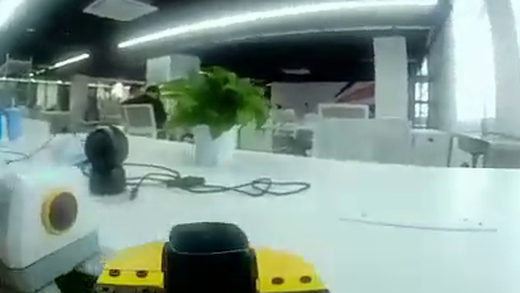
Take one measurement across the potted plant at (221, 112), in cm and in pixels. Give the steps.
Actual size ≈ 29.6 cm
Endpoints: (178, 128), (264, 97)
Apparent size = sqrt((264 - 178)^2 + (128 - 97)^2) = 91 px
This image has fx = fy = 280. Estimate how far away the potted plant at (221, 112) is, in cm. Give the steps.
Depth = focal length * actual size / apparent size = 280 * 29.6 / 91 = 91.1 cm
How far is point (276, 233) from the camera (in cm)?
38.7
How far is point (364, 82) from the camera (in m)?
4.847
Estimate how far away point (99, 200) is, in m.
0.486
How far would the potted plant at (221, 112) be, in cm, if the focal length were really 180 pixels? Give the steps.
Depth = focal length * actual size / apparent size = 180 * 29.6 / 91 = 58.5 cm
